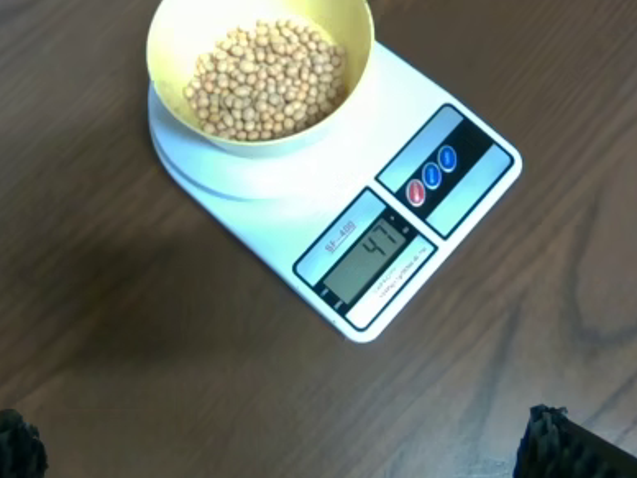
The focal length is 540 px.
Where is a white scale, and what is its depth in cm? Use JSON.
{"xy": [353, 211], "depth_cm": 31.3}
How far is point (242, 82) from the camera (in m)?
0.31
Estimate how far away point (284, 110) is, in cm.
30.3
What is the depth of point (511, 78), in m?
0.35
